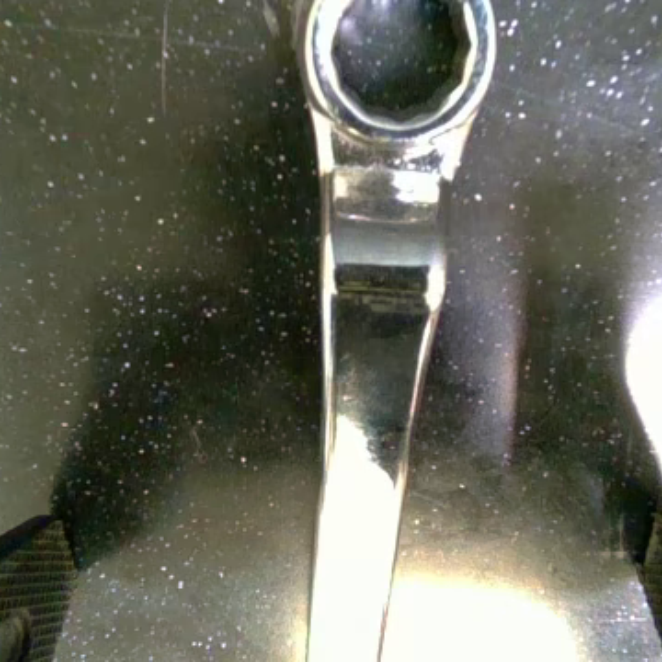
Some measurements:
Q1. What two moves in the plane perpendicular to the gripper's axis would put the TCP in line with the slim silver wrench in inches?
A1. Right: 0.2 inches / up: 2.4 inches

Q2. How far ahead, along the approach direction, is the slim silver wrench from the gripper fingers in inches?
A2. Approx. 0.3 inches

